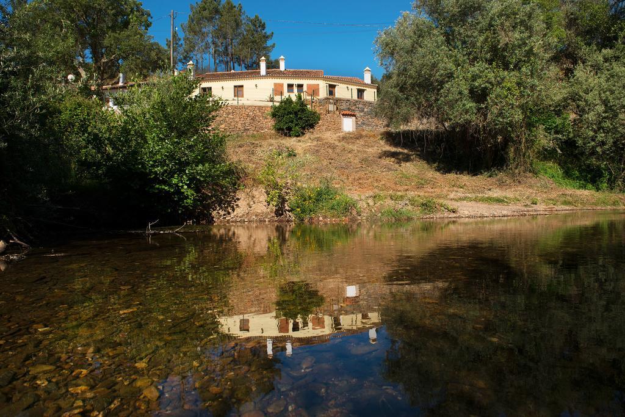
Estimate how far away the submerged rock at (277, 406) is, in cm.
376.8
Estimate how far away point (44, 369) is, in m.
4.547
